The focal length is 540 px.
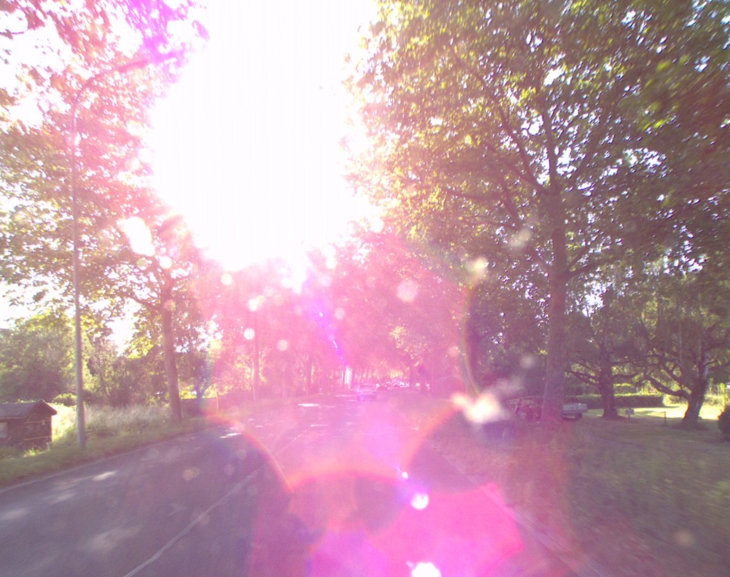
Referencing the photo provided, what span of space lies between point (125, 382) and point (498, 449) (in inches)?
1841

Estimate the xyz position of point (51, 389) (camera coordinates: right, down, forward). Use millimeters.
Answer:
(-44266, 13893, 73027)

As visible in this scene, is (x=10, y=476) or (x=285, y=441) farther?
(x=285, y=441)

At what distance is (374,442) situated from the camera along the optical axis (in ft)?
45.4

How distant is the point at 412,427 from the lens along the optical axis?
18179 millimetres

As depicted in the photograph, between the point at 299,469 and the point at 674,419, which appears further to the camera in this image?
the point at 674,419

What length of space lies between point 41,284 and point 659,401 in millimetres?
45237

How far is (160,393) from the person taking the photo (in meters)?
48.8

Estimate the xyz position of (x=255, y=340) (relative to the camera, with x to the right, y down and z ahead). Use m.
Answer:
(-7.73, 3.67, 37.44)

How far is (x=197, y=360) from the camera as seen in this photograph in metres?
51.1

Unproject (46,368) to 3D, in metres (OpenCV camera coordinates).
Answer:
(-43.29, 10.58, 70.86)

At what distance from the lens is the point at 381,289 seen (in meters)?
29.5

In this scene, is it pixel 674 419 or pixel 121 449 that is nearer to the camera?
pixel 121 449

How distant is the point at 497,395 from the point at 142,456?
55.6 metres

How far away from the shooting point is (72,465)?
32.6 ft

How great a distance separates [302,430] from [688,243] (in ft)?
40.6

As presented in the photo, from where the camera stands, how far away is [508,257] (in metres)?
20.5

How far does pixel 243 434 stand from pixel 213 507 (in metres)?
10.7

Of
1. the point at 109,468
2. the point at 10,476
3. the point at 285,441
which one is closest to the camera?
the point at 10,476

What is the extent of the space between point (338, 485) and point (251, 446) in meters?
6.06

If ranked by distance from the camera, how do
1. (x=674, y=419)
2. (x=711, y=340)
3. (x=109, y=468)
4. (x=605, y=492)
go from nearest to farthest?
1. (x=605, y=492)
2. (x=109, y=468)
3. (x=711, y=340)
4. (x=674, y=419)

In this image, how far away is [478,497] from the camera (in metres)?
6.85

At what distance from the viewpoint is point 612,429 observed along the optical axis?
2681 cm
